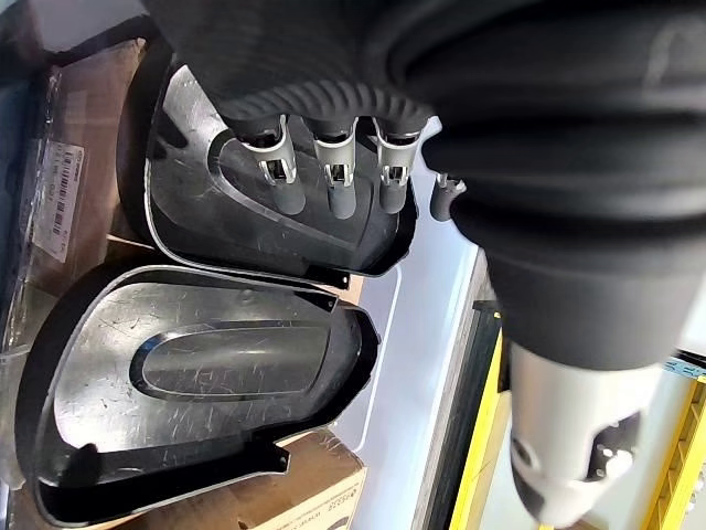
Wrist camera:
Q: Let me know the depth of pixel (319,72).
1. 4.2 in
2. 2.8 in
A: 2.
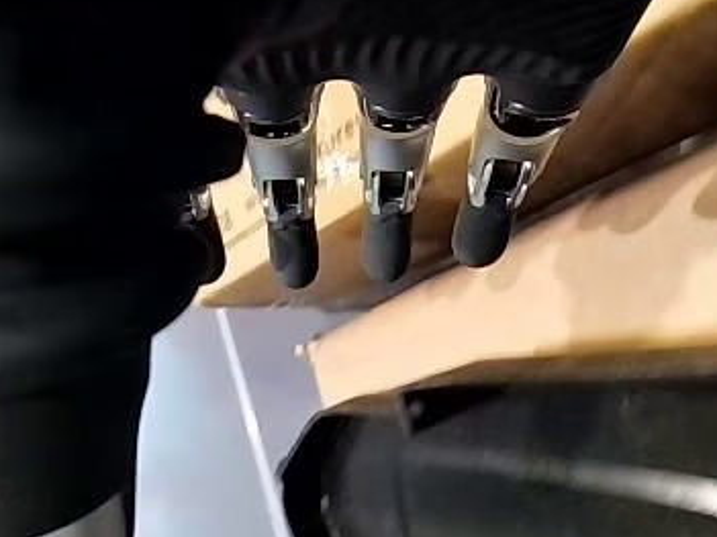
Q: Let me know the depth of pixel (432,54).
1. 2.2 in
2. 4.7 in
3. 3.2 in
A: 3.
